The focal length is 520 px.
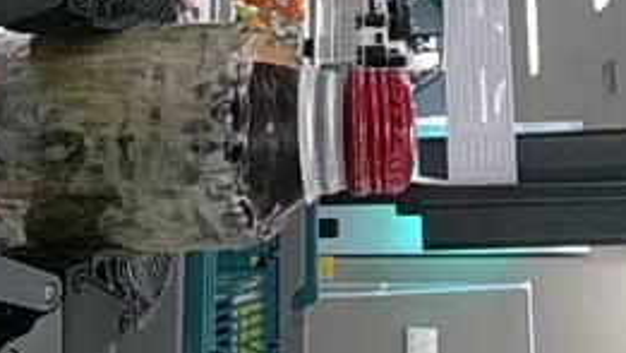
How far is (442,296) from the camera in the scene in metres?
2.188

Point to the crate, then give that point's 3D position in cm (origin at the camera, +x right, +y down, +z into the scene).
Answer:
(262,332), at (-5.1, 16.3, 56.7)

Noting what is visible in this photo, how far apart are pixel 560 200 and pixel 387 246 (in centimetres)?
96.9

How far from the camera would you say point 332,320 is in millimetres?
2289

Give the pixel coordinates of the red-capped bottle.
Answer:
(214, 130)

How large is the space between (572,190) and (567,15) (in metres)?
4.068

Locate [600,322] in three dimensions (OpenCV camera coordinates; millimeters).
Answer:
(1170, 597, 2043)

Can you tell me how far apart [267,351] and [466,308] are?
178.0cm

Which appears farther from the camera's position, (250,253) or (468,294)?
(468,294)

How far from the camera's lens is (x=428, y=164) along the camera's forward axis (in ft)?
5.009

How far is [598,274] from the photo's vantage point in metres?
2.048

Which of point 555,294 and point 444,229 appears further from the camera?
point 555,294

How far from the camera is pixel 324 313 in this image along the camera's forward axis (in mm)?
2298

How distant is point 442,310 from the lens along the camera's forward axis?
218.5 cm

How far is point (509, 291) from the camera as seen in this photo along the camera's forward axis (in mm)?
2124

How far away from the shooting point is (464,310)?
85.23 inches

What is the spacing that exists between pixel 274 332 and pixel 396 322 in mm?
1770

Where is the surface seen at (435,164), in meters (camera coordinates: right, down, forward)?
(0.365, -0.036, 1.519)

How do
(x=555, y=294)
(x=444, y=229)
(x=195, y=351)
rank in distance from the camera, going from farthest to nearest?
(x=555, y=294), (x=444, y=229), (x=195, y=351)
